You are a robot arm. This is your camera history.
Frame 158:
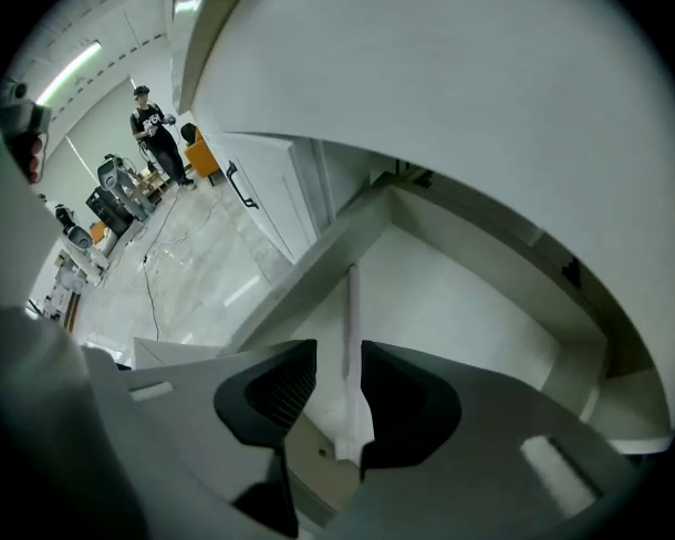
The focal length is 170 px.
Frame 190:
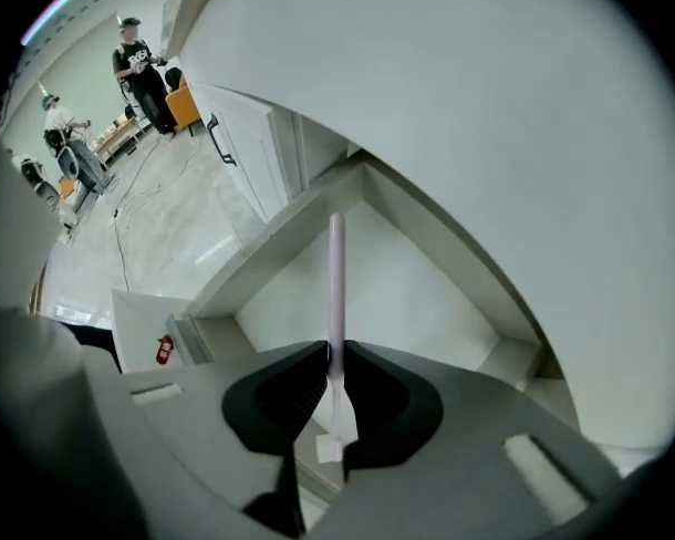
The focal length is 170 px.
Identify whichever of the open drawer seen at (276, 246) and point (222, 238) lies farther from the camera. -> point (222, 238)
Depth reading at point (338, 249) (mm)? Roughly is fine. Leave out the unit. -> 99
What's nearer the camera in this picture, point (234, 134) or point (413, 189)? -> point (413, 189)
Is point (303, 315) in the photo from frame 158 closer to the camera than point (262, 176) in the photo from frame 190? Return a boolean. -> True
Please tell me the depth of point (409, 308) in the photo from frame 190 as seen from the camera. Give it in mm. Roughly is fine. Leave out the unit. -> 158
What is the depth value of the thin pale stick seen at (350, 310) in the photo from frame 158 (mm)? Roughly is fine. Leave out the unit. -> 159
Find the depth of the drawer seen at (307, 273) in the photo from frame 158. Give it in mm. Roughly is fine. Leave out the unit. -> 132
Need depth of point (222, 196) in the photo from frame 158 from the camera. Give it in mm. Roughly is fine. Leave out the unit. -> 1386
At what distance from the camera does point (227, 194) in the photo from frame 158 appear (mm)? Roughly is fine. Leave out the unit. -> 1392
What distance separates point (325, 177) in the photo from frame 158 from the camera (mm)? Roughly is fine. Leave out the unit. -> 119
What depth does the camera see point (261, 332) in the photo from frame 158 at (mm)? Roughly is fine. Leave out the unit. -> 130
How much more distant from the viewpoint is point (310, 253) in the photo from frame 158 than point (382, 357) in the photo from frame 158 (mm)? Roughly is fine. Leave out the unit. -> 57
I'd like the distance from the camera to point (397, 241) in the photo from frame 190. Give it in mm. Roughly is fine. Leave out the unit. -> 166
